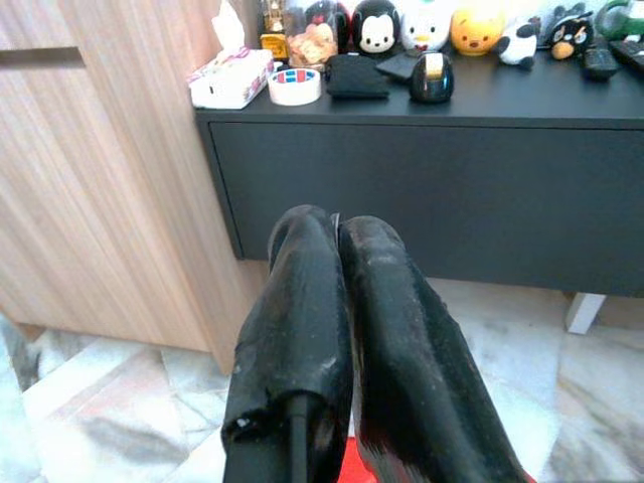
Between point (453, 328) and point (549, 401), which is at greater depth?
point (549, 401)
What is the distance between the camera and point (533, 422)? (in inches) Just the number.
31.7
How long would a straight line from point (453, 328) to point (533, 422) be? (in inches) Just the number.
36.3
Which has the larger distance to the camera, point (411, 96) or point (62, 25)?
point (411, 96)
What is the distance between point (62, 25) and point (20, 49), measured point to point? (in inches) Just the number.
3.3
